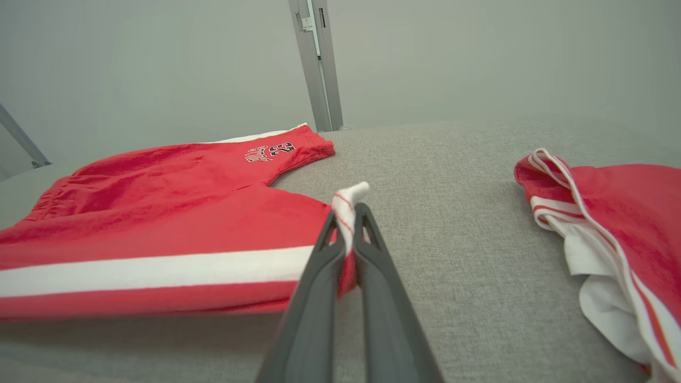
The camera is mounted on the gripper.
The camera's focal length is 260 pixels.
Input: Checking: how far is the garment at pixel x=159, y=212 from the point at x=570, y=224?
Output: Roughly 29.8 cm
Input: Depth of the garment at pixel x=159, y=212 from the viewer?
Output: Roughly 21.5 cm
Input: What depth does the camera see the point at x=334, y=55 at?
Output: Roughly 55.1 cm
Input: Which object, the point at x=533, y=132 or the point at x=388, y=53, has more distance to the camera?
Output: The point at x=388, y=53
